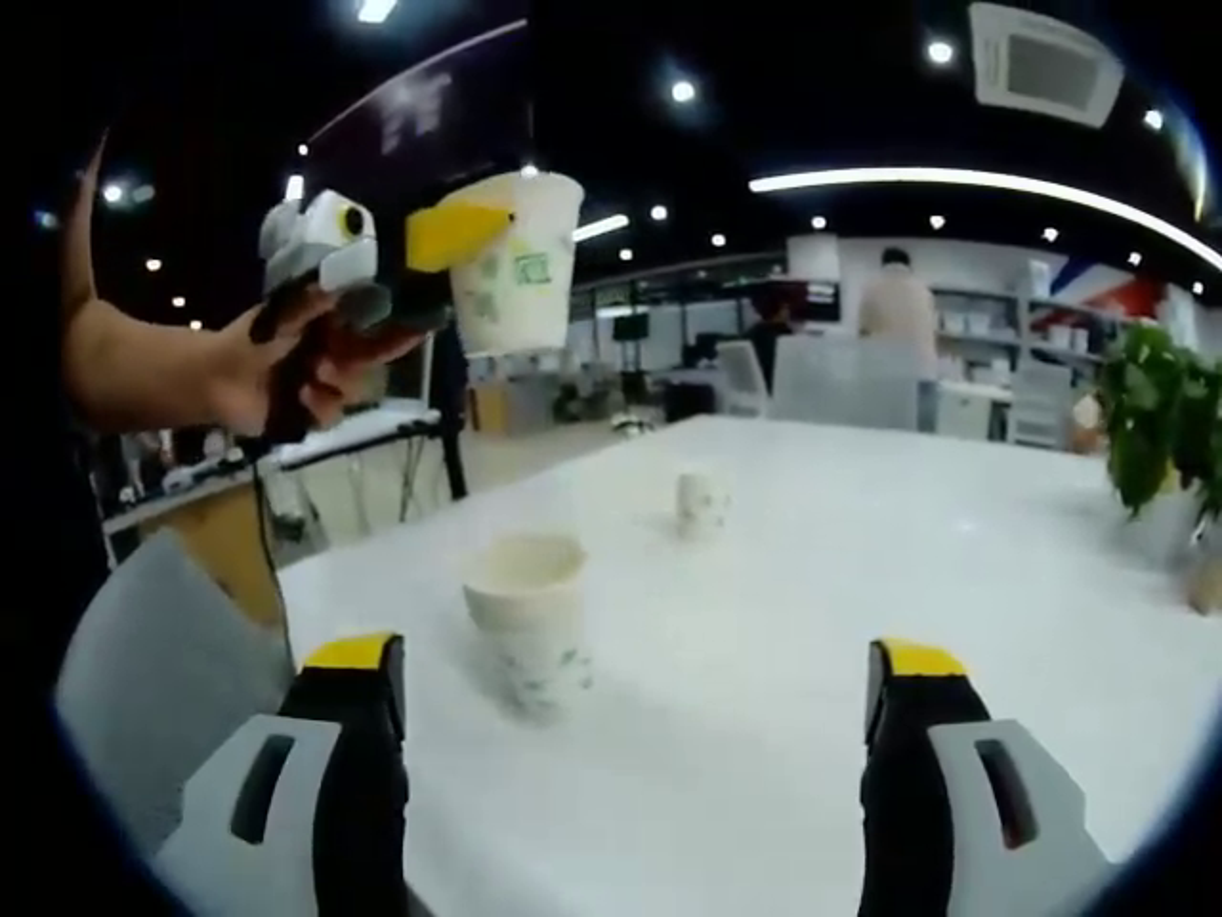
From the lens, the smaller cup near (701, 491) is about 423 millimetres away.
The physical width of the smaller cup near (701, 491) comes out to 55 millimetres.
